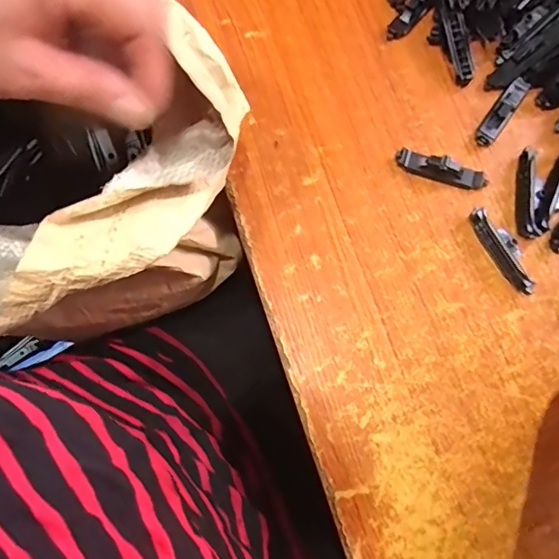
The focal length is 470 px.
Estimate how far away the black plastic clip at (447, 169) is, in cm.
41.8
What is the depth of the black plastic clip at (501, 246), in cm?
40.5
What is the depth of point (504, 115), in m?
0.421
